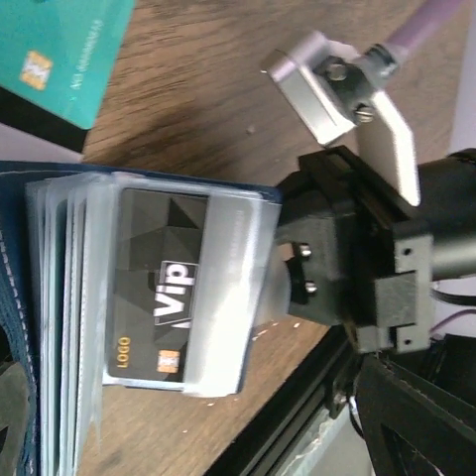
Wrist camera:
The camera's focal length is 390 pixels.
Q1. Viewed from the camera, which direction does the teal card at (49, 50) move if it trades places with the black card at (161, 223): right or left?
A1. right

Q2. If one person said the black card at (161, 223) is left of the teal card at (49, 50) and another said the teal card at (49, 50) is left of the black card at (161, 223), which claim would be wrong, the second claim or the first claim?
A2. the first claim

